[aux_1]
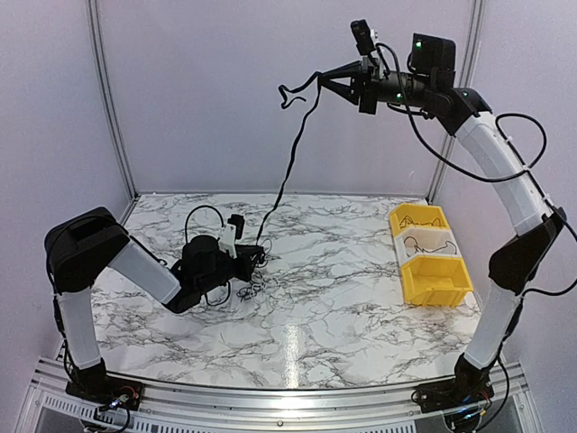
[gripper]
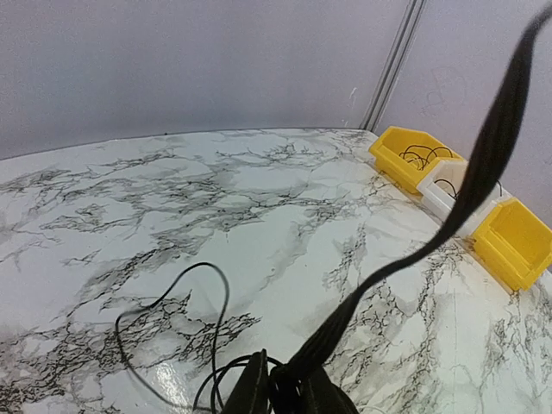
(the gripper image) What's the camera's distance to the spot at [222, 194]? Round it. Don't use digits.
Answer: thirteen inches
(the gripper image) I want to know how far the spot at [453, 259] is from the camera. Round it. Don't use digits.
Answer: fourteen inches
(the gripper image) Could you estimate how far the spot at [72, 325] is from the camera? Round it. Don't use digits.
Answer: six inches
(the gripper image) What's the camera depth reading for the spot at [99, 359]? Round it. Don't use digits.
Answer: six inches
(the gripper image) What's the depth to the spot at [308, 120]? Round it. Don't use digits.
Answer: twenty-four inches
